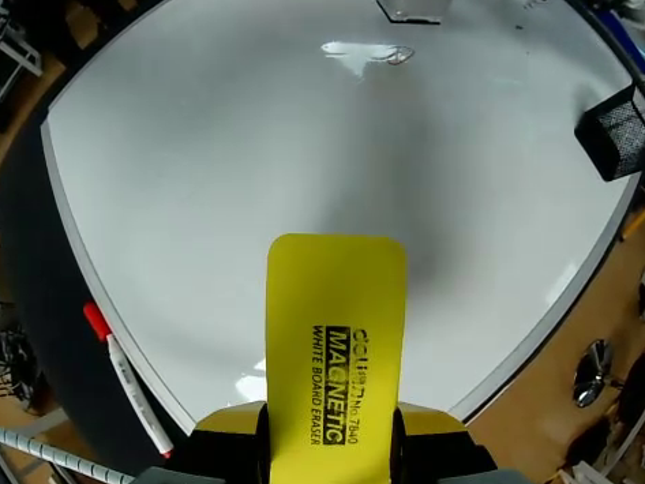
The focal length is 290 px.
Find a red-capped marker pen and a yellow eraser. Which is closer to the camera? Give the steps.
Red-capped marker pen: at (154, 431), depth: about 19.3 cm
Yellow eraser: at (333, 285), depth: about 9.1 cm
Compare the depths: 9.1 < 19.3
Closer: yellow eraser
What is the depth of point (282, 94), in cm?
19.5
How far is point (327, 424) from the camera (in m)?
0.09
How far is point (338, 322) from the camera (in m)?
0.09
